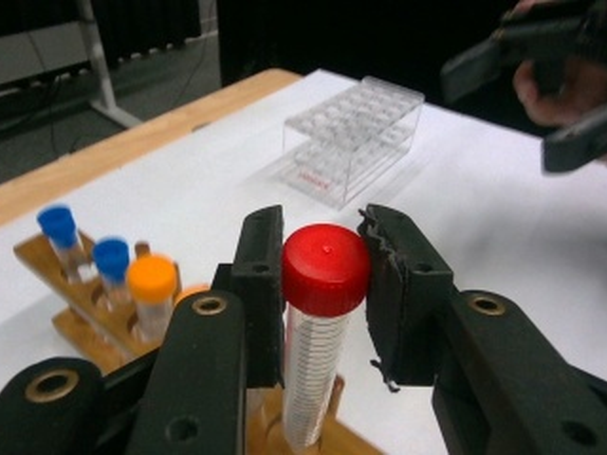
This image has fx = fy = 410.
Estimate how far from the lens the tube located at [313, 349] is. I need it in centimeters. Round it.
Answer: 10 cm
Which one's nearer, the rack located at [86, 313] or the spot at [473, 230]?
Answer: The rack located at [86, 313]
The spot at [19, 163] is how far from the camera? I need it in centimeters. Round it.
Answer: 148 cm
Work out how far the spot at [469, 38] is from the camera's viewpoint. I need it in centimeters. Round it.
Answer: 93 cm
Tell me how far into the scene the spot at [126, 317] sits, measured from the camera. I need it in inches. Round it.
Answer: 8 in
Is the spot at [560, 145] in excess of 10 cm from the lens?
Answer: Yes
